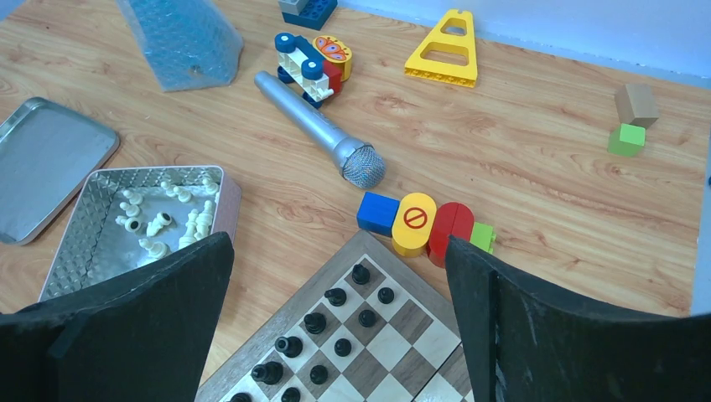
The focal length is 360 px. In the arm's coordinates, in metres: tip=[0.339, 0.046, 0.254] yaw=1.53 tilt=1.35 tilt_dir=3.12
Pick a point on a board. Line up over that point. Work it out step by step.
Board: pixel (403, 364)
Where the gripper would land: (366, 320)
Error right in the picture ≈ 0.033 m
Error up in the picture ≈ -0.038 m
Picture right, in the arm's axes = (cos(yaw), sin(yaw)) = (cos(1.53), sin(1.53)) = (0.041, 0.999)
Picture up, in the arm's axes = (-sin(yaw), cos(yaw)) = (-0.999, 0.041)
Move = error right × picture right + error up × picture up = 0.033 × (0.041, 0.999) + (-0.038) × (-0.999, 0.041) = (0.039, 0.031) m
Goal = tip + move = (0.339, 0.046) + (0.039, 0.031) = (0.378, 0.077) m
Distance to move = √(0.039² + 0.031²) = 0.050 m
Already lined up (within 0.02 m)? 0.050 ≥ 0.02, so no
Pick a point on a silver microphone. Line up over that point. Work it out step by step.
Silver microphone: pixel (359, 162)
Where the gripper would land: (366, 320)
Error right in the picture ≈ -0.005 m
Error up in the picture ≈ 0.162 m
Picture right, in the arm's axes = (cos(yaw), sin(yaw)) = (cos(1.53), sin(1.53)) = (0.041, 0.999)
Picture up, in the arm's axes = (-sin(yaw), cos(yaw)) = (-0.999, 0.041)
Move = error right × picture right + error up × picture up = -0.005 × (0.041, 0.999) + 0.162 × (-0.999, 0.041) = (-0.162, 0.002) m
Goal = tip + move = (0.339, 0.046) + (-0.162, 0.002) = (0.177, 0.048) m
Distance to move = √((-0.162)² + 0.002²) = 0.162 m
Already lined up (within 0.02 m)? 0.162 ≥ 0.02, so no
